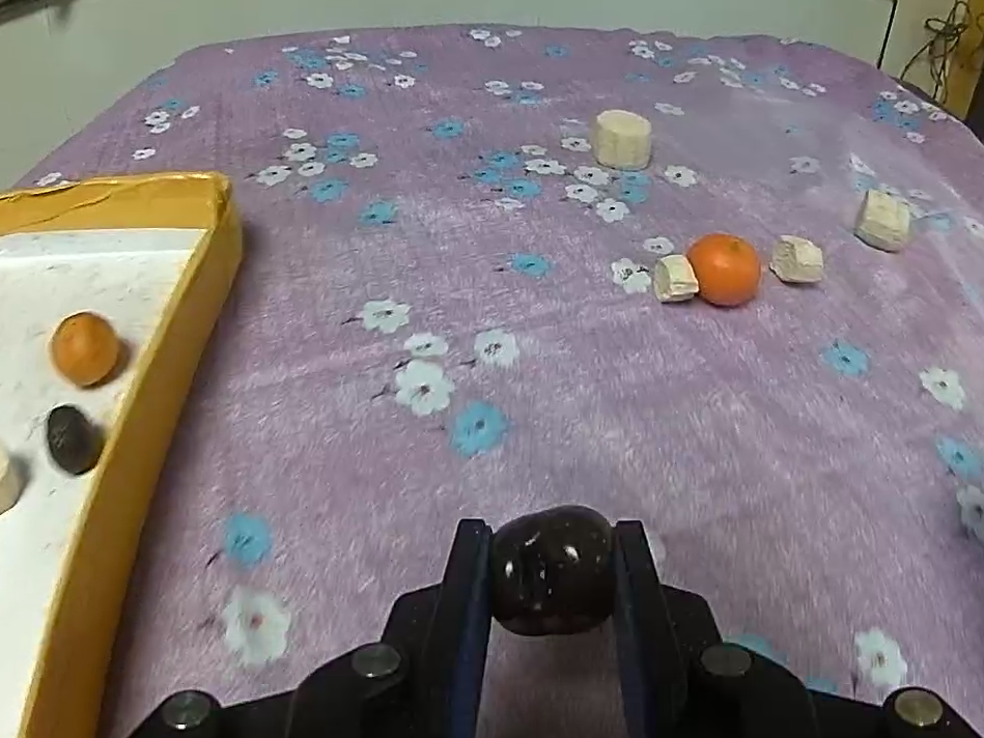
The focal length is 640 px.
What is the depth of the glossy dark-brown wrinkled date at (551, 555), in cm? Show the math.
Real size ≈ 2.3 cm
Edges: (550, 509), (553, 635)
Size in the image = √((553 - 550)² + (635 - 509)²) = 126 px
Depth = focal length · real size / size in the image = 640 · 2.3 / 126 = 11.7 cm
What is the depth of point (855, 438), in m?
0.230
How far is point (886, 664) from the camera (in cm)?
16.2
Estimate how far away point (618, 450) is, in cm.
22.0
